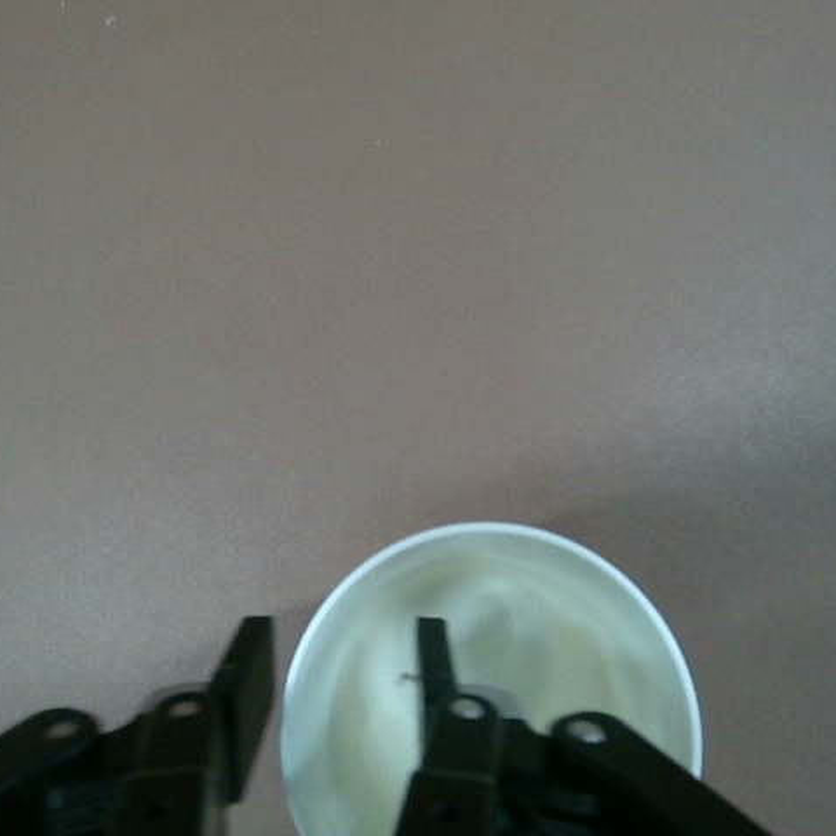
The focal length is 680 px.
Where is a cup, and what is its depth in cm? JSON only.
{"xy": [554, 634], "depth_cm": 18.4}
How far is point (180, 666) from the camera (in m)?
0.21
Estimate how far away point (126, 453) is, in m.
0.22
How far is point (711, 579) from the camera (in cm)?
20.4
